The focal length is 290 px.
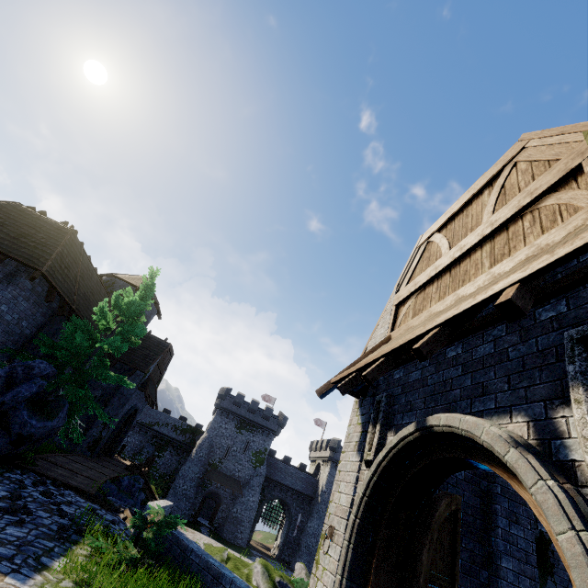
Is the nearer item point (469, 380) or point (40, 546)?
point (469, 380)

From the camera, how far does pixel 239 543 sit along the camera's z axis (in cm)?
3809

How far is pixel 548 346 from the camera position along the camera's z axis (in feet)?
10.2

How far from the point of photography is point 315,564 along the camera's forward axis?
5.28 m

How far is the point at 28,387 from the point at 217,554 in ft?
51.7

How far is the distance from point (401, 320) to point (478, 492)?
12.6ft

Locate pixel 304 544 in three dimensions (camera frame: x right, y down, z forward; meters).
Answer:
(1.46, 34.70, 40.75)

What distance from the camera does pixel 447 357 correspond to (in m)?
4.57

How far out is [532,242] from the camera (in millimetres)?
4102

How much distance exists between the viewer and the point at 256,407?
46.5m

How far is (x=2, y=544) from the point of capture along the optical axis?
17.6 feet

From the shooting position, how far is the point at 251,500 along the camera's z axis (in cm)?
4103

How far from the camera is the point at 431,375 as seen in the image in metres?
4.76

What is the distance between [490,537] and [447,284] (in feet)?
16.3

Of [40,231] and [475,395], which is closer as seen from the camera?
[475,395]

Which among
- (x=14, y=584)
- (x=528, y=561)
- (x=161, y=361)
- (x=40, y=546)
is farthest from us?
(x=161, y=361)

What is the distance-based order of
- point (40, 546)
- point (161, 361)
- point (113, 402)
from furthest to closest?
point (161, 361) > point (113, 402) > point (40, 546)

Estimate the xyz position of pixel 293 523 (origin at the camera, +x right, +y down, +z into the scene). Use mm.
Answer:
(-69, 34574, 44344)

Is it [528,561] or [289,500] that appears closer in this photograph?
[528,561]

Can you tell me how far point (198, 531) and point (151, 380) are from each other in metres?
24.4

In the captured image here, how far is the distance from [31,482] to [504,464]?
41.9 feet

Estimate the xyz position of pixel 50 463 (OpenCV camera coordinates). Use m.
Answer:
(-10.37, 7.21, 12.50)

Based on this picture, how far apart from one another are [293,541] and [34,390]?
157 feet
